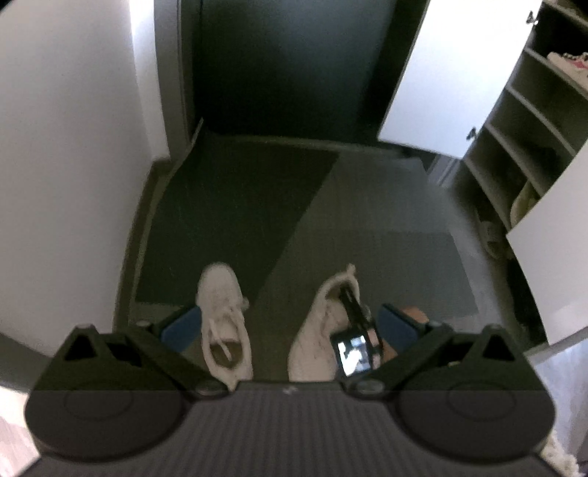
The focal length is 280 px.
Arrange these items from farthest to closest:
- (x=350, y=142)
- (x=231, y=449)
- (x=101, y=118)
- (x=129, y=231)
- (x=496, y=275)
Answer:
(x=350, y=142) → (x=496, y=275) → (x=129, y=231) → (x=101, y=118) → (x=231, y=449)

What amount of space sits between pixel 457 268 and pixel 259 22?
1.005m

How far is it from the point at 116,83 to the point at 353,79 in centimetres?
74.5

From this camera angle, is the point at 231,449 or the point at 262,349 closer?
the point at 231,449

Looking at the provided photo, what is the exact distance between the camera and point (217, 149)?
0.904 m

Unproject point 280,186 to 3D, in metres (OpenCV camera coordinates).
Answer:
(-0.033, -0.179, 0.846)

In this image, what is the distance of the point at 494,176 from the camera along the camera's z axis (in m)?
0.830

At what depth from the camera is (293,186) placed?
853mm

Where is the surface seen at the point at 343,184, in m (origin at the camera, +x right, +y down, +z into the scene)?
(0.178, -0.197, 0.898)

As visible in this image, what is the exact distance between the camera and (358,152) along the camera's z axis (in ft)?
3.348

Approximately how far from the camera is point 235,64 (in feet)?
2.414

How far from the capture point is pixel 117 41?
1.243ft

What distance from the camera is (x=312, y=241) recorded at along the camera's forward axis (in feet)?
2.454

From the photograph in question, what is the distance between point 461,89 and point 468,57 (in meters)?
0.119

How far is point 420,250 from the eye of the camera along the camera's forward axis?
792 mm

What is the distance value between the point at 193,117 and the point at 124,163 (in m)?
0.326

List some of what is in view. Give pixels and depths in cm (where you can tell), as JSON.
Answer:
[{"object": "pale yellowish shoe", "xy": [524, 206], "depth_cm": 62.0}, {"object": "mat", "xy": [368, 228], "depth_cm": 80.6}, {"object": "light slipper", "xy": [491, 239], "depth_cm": 84.5}, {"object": "cabinet", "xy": [515, 147], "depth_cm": 65.6}, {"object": "white-and-pink shoe", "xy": [568, 64]}]

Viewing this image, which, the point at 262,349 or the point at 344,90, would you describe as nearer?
the point at 262,349
